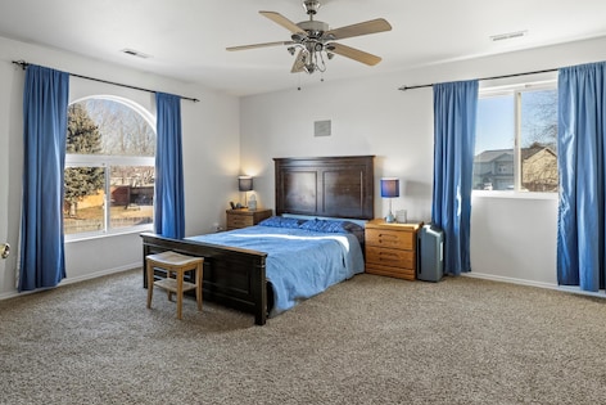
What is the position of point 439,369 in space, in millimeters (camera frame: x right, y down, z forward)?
(893, 1083, 2605)

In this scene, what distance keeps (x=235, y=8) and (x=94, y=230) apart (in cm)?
339

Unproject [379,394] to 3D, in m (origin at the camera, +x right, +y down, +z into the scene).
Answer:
(0.44, 1.10, 2.32)

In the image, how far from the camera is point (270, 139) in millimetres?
6503

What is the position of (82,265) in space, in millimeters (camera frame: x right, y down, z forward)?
(-2651, 748, 4802)

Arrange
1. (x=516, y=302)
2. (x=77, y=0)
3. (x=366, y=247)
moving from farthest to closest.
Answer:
(x=366, y=247), (x=516, y=302), (x=77, y=0)

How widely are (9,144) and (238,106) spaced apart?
11.6ft

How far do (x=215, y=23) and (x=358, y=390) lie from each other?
319cm

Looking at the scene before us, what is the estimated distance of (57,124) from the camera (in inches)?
169

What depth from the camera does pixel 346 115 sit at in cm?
566

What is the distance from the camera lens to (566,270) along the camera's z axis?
4140 millimetres

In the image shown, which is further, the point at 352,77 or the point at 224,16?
the point at 352,77

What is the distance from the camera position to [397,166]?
5277 mm

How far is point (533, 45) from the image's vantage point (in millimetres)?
4157

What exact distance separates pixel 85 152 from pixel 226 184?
2325 mm

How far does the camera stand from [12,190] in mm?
4114

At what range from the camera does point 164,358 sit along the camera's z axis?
279 cm

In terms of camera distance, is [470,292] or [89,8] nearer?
[89,8]

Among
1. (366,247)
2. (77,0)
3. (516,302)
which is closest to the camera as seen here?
(77,0)

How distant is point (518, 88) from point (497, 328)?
2799 millimetres

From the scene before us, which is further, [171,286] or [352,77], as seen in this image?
[352,77]

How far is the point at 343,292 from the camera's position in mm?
4263

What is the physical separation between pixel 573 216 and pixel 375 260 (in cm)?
219
